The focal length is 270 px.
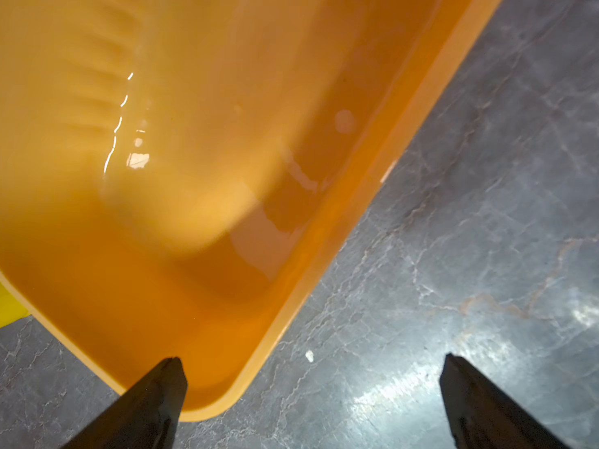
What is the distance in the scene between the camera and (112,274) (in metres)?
0.164

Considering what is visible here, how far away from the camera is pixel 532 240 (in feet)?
0.402

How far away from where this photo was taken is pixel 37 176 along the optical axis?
0.492 ft

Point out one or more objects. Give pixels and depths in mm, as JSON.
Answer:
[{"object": "storage box", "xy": [178, 149], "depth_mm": 168}]

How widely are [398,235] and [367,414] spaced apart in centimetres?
10.7

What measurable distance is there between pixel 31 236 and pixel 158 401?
127 mm

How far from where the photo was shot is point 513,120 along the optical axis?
116 millimetres

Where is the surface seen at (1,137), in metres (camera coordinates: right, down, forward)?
(-0.138, -0.038, 0.131)

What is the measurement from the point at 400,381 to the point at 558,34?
170mm

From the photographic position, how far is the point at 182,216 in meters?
0.177

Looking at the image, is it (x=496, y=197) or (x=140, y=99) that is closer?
(x=496, y=197)

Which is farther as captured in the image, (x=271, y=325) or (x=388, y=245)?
(x=388, y=245)

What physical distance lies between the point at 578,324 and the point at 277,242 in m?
0.152

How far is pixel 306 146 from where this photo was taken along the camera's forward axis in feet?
0.478

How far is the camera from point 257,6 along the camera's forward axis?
5.50 inches

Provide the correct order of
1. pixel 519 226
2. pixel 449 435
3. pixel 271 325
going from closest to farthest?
1. pixel 271 325
2. pixel 519 226
3. pixel 449 435

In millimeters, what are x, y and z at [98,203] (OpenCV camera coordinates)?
(-129, -13, 181)

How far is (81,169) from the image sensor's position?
16.8 centimetres
